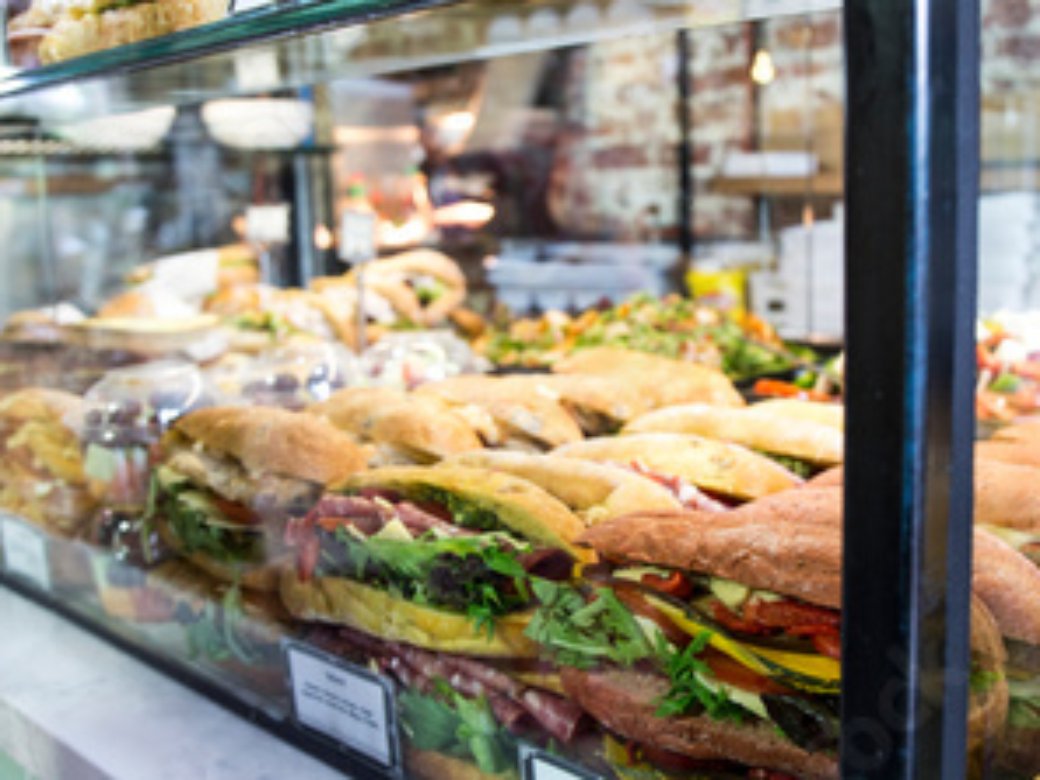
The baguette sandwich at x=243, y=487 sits 82.0 cm from the camera.
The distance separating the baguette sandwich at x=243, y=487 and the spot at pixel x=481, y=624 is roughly 22.6 cm.
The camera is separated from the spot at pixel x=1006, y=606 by 49.6 cm.
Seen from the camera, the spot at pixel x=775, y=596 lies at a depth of 56.7 cm.
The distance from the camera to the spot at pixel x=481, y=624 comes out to 66.0 cm.
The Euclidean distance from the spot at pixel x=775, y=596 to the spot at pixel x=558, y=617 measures 11.0 cm.
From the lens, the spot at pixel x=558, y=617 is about 63.2 cm away.
